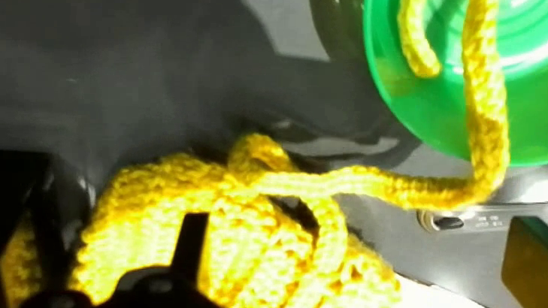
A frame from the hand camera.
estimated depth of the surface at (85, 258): 245 mm
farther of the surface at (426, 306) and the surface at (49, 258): the surface at (426, 306)
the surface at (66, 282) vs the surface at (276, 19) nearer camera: the surface at (276, 19)
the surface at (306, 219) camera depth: 256 mm
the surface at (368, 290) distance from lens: 251 mm
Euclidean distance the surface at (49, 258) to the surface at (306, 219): 118 mm
